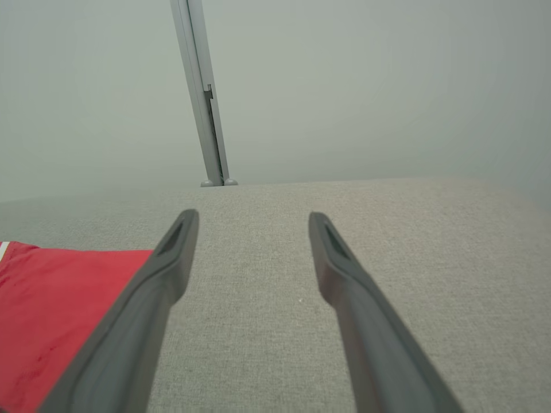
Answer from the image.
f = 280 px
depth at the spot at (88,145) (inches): 29.7
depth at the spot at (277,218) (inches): 15.2
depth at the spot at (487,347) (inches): 8.9
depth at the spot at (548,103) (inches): 25.4
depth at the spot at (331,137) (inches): 28.3
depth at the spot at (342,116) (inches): 27.1
